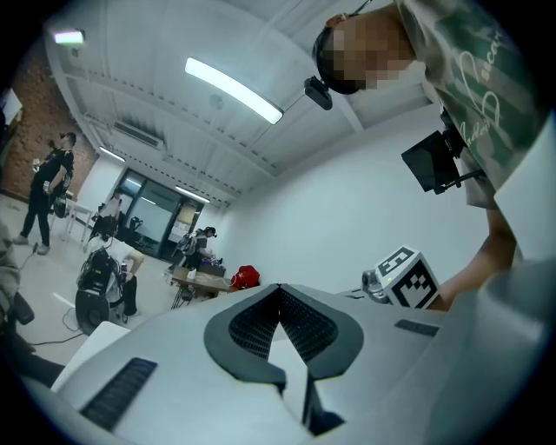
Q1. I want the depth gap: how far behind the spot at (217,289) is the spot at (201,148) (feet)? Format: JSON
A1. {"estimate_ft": 3.9}

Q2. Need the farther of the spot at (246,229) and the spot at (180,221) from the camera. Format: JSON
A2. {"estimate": "spot at (180,221)"}

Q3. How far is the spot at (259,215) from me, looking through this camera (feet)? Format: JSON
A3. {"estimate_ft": 7.9}

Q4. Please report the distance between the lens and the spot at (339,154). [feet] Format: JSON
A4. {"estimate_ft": 4.8}

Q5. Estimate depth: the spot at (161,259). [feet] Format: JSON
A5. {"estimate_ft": 11.6}

